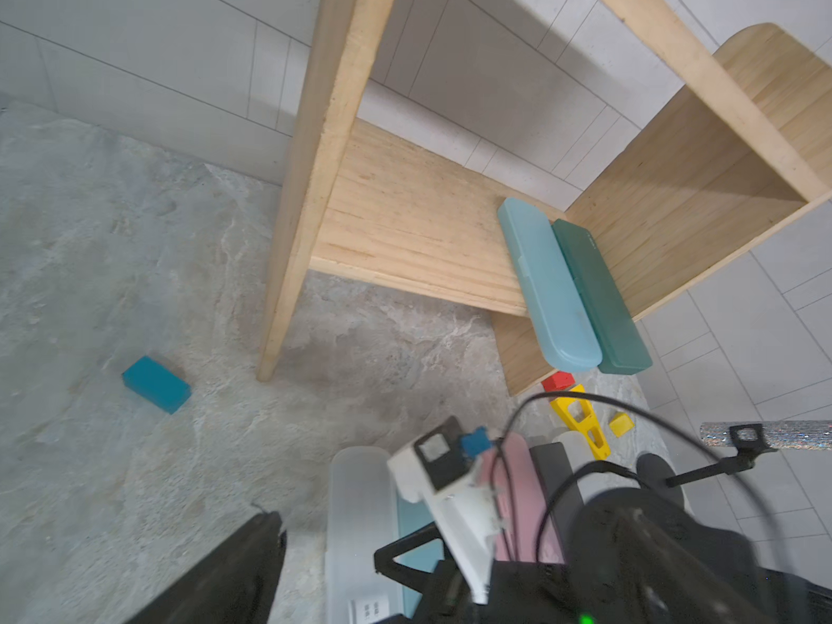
| the small blue block at (149, 379) lateral offset from jaws | Left by 28 cm. |
| the small blue block at (149, 379) forward offset from the jaw tips along the approach axis | 21 cm. |
